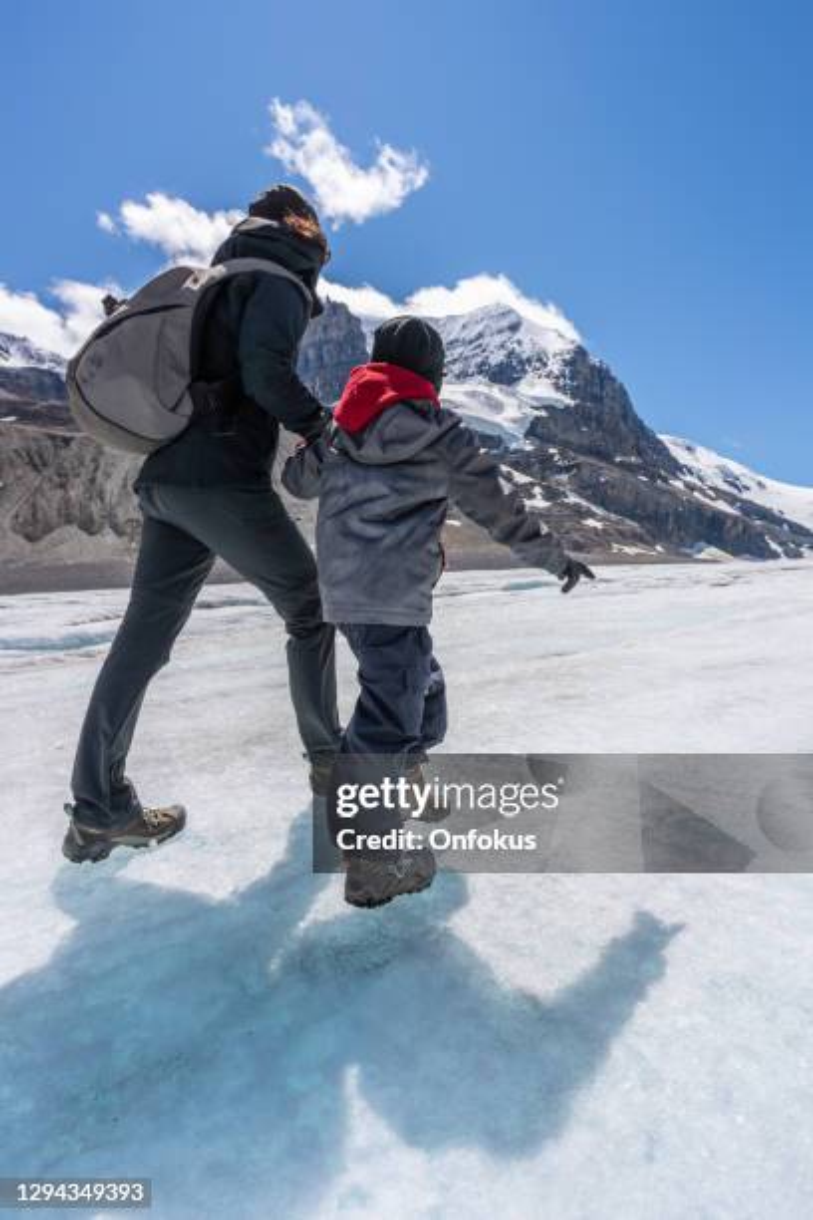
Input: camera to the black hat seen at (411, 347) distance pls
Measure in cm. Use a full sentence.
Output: Looking through the camera, the black hat seen at (411, 347) is about 184.8 cm away.
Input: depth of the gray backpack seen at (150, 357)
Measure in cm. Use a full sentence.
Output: The distance from the camera to the gray backpack seen at (150, 357) is 177.9 cm.
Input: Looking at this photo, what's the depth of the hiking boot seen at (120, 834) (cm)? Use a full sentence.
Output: The depth of the hiking boot seen at (120, 834) is 185.4 cm.
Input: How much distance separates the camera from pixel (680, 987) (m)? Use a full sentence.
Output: The z-distance from the camera to pixel (680, 987) is 1.357 m.
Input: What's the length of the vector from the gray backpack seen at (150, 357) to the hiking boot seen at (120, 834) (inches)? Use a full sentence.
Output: From the gray backpack seen at (150, 357) to the hiking boot seen at (120, 834) it is 41.1 in.
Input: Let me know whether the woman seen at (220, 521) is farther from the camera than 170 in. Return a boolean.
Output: False
